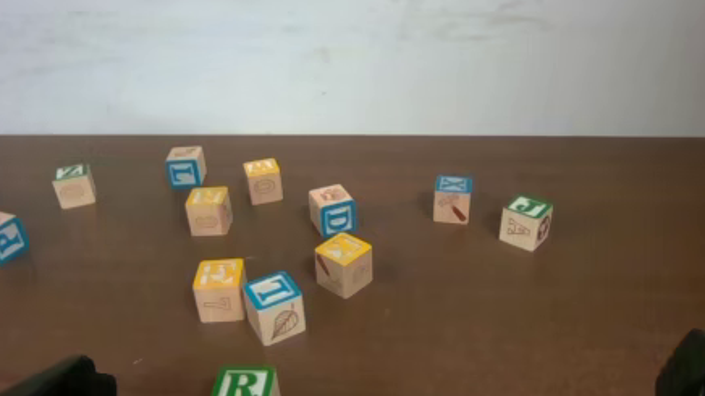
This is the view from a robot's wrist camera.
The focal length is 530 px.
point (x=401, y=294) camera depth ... 37.6 cm
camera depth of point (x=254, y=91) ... 61.7 cm
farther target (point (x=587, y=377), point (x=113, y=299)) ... Point (x=113, y=299)
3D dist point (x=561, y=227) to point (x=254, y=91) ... 37.2 cm
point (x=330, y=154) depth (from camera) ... 58.8 cm
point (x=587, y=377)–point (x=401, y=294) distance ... 13.0 cm
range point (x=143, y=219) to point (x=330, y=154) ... 21.0 cm
